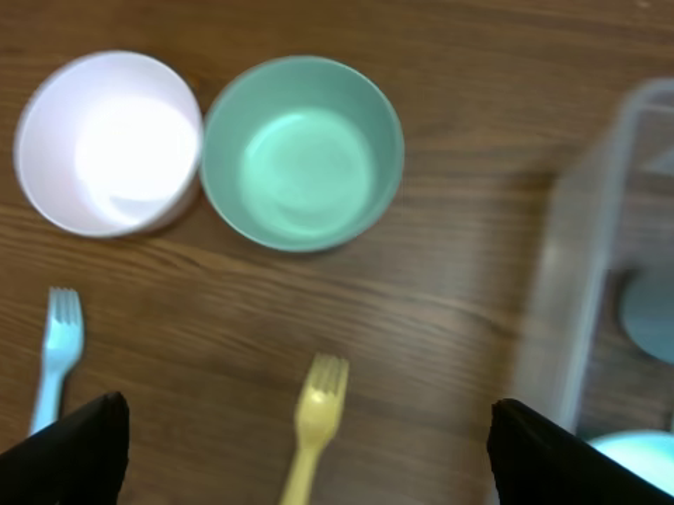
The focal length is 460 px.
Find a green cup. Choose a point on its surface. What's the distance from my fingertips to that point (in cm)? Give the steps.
Where the fingertips would meet: pixel (308, 415), depth ≈ 9.5 cm
Green cup: pixel (304, 149), depth ≈ 31.5 cm
Ahead = object depth - fingertip depth = 31.5 - 9.5 = 22.0 cm
Right of the fingertips ≈ -0.6 cm
Down from the fingertips ≈ -10.6 cm
Straight-line distance = √(ahead² + right² + down²) = √(22.0² + (-0.6)² + (-10.6)²) = 24.4 cm
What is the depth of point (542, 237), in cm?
29.5
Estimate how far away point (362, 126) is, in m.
0.300
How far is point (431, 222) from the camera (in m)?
0.303
